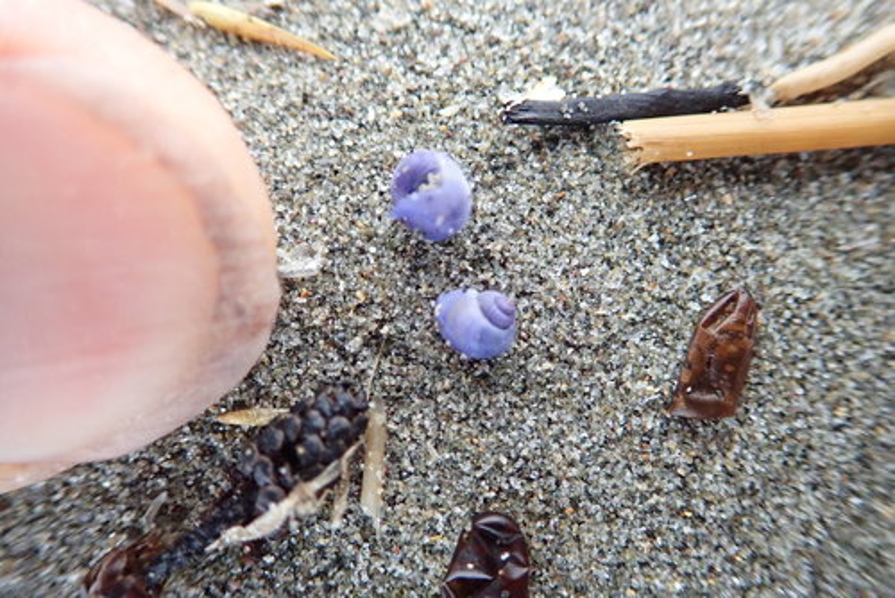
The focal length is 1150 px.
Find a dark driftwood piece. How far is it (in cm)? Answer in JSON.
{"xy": [625, 106], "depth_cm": 6.0}
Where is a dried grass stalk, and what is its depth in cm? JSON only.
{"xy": [375, 466], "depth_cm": 5.9}
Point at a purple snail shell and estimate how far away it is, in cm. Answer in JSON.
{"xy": [430, 194], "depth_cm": 5.7}
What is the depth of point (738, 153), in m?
0.060
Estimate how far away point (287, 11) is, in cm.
6.2
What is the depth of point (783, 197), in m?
0.061
